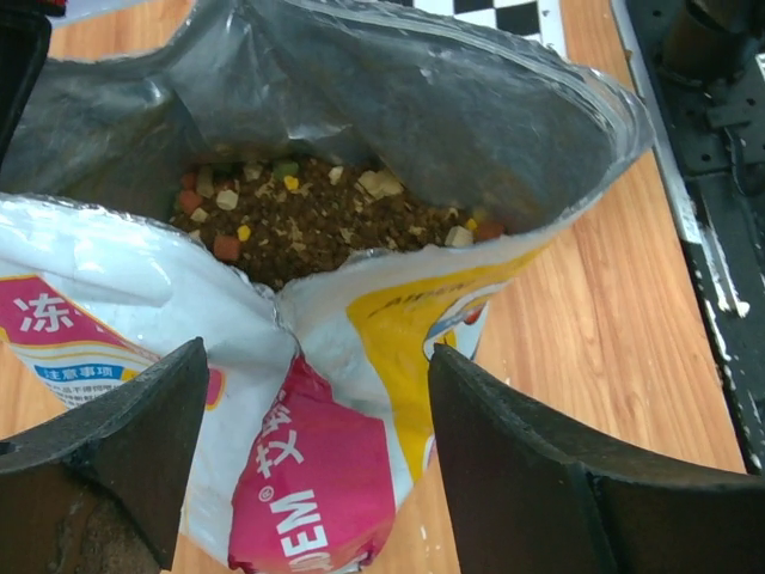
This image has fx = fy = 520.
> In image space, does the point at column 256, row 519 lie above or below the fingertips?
below
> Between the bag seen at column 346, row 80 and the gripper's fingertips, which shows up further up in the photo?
the bag seen at column 346, row 80
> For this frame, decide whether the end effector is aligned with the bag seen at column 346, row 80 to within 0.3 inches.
no
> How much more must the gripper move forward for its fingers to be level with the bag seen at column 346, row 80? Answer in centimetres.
12.5 centimetres
